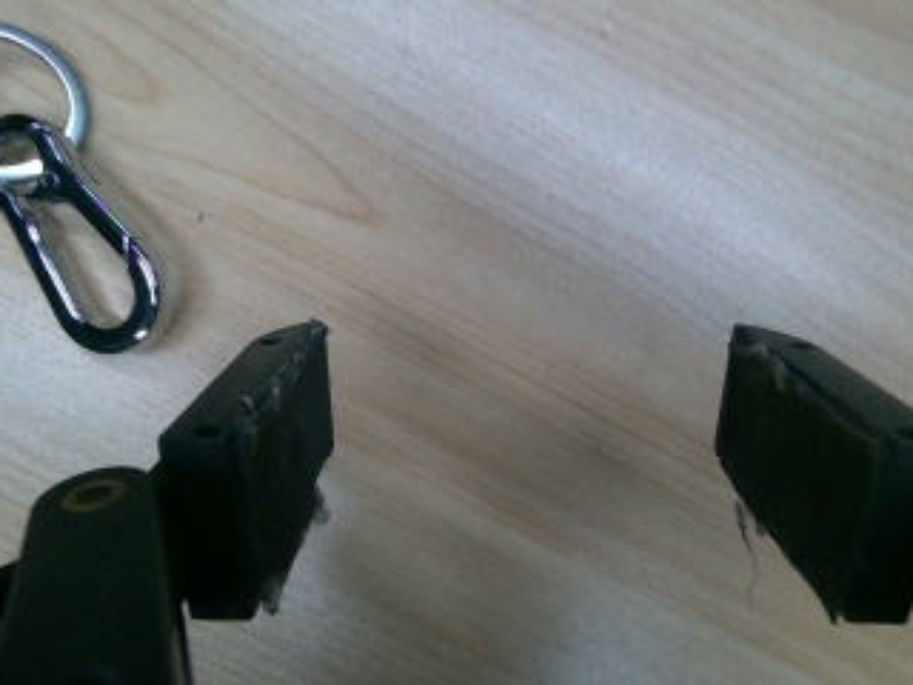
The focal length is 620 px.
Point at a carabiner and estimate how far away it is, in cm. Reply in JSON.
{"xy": [67, 184], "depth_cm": 11.2}
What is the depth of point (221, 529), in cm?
6.7
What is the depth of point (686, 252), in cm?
12.7
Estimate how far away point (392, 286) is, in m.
0.123
